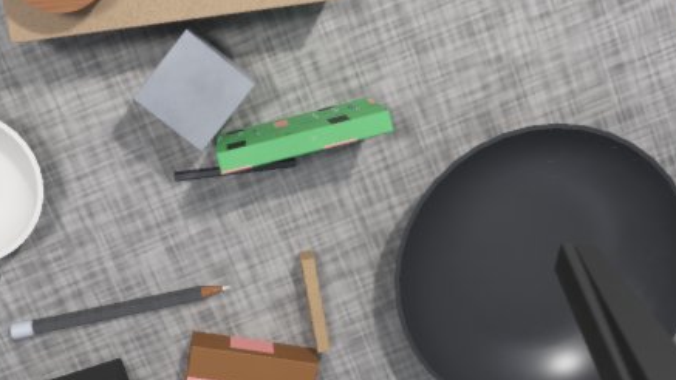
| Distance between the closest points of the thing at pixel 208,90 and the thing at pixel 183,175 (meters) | 0.02 meters |
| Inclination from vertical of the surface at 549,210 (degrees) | 90 degrees |
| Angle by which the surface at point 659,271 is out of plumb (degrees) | 48 degrees |
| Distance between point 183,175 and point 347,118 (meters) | 0.11 meters |
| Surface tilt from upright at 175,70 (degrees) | 90 degrees |
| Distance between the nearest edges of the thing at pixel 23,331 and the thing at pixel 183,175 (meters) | 0.07 meters |
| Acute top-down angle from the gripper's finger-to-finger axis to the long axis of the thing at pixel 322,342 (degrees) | 81 degrees |
